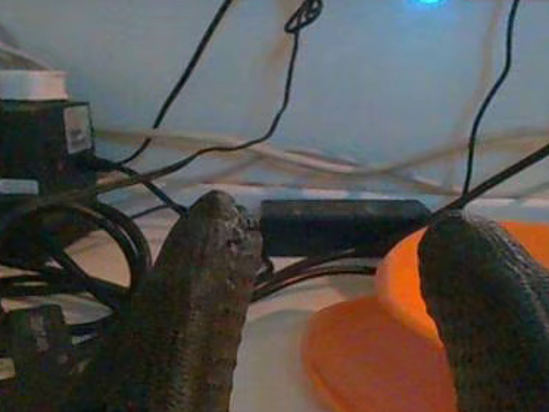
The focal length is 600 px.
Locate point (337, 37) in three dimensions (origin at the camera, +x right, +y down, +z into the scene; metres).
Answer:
(0.048, -0.126, 0.447)

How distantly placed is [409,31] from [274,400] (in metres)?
0.298

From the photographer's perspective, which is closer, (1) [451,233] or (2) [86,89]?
(1) [451,233]

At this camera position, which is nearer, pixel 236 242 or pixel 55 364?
pixel 236 242

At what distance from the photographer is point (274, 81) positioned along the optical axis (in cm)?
46.3

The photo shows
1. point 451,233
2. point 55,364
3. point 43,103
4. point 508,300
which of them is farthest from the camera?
point 43,103

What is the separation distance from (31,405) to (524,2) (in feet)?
1.323

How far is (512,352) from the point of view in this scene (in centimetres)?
6.8

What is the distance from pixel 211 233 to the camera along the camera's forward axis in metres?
0.087

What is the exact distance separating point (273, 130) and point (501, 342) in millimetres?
411

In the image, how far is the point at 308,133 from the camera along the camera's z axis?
0.471 meters

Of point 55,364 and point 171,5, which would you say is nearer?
point 55,364

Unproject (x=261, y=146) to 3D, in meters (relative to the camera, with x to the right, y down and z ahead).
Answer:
(-0.010, -0.046, 0.472)

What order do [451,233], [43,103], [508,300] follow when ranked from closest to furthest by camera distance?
[508,300], [451,233], [43,103]

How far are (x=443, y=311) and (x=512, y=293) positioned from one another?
0.063 feet

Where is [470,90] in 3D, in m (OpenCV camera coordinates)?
(0.147, -0.086, 0.442)

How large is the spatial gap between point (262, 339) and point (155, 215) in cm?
20.4

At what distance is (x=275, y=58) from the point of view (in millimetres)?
458

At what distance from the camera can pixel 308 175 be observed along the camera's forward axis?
18.87 inches

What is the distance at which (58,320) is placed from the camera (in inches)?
10.60

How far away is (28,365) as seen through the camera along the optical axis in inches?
9.50

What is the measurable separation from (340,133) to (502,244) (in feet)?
1.280

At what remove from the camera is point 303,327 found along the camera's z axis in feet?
1.080
